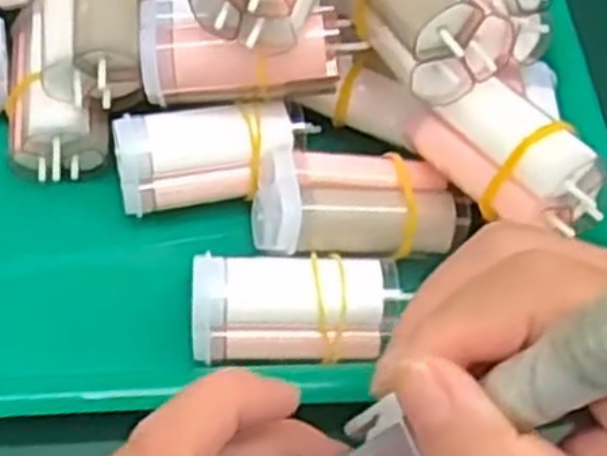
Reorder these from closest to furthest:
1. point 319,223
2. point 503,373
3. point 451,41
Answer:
1. point 503,373
2. point 451,41
3. point 319,223

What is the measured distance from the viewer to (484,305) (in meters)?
0.222

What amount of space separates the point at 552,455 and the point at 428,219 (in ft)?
0.401

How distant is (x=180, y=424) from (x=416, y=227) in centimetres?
13.0

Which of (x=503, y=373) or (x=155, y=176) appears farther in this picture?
(x=155, y=176)

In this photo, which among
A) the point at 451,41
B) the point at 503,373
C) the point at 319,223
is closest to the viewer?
the point at 503,373

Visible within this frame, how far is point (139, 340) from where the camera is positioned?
13.52 inches

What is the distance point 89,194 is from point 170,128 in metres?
0.048

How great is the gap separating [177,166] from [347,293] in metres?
0.074

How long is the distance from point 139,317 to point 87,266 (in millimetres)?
27

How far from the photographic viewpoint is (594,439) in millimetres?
220

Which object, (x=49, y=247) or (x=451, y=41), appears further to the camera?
(x=49, y=247)

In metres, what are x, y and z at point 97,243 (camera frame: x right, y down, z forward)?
(-0.075, 0.006, 0.349)

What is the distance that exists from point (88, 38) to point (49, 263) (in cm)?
8.8

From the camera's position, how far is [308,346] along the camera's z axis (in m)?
0.310

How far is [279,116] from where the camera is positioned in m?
0.331

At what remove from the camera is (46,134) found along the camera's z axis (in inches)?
12.82

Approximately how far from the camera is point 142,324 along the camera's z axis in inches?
13.56

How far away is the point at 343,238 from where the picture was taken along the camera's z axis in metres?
0.319

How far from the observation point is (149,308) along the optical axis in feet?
1.134

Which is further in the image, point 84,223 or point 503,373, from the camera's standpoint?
point 84,223

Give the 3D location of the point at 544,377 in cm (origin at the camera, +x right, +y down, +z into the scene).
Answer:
(4.9, 3.0, 20.4)

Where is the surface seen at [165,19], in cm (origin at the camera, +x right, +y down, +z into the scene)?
(-4.5, -6.8, 30.9)
